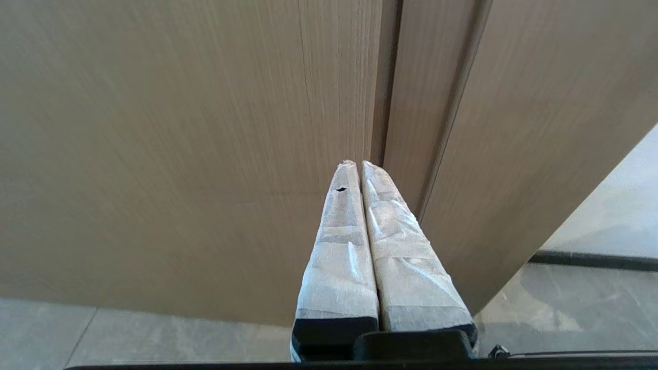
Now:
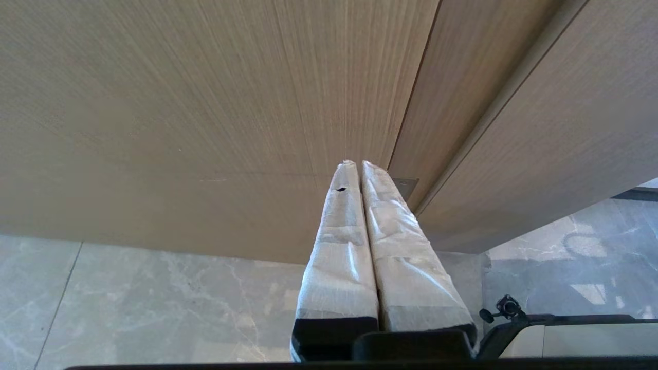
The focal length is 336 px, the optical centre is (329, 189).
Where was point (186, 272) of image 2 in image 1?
[193, 337]
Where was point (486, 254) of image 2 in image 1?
[480, 317]
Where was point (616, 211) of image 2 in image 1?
[594, 279]
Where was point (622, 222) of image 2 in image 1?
[602, 289]
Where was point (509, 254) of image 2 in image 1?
[501, 318]
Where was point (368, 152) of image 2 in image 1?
hidden
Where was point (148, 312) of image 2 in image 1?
out of view
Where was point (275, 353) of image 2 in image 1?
out of view
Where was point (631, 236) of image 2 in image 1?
[614, 302]
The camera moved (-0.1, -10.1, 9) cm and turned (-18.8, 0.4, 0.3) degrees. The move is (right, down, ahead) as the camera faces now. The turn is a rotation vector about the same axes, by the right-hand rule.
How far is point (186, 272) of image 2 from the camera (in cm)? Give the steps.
In image 1: (193, 337)
Lens distortion: small
Without the rotation = (193, 337) rotated by (18.8, -0.4, -0.3) degrees = (202, 219)
Disparity in y = 219 - 272 = -53 px
Pixels from centre = 219 - 189 = 30 px
Depth = (focal length * move down - pixels from centre * move ahead) / disparity = (336 * (-10.1) - 30 * 9) / (-53) = (-3393.6 - 270) / (-53) = -3663.6 / (-53) = 69.1 cm
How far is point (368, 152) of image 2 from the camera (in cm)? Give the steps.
In image 1: hidden, so can't triangulate
Estimated depth ≈ 31.0 cm
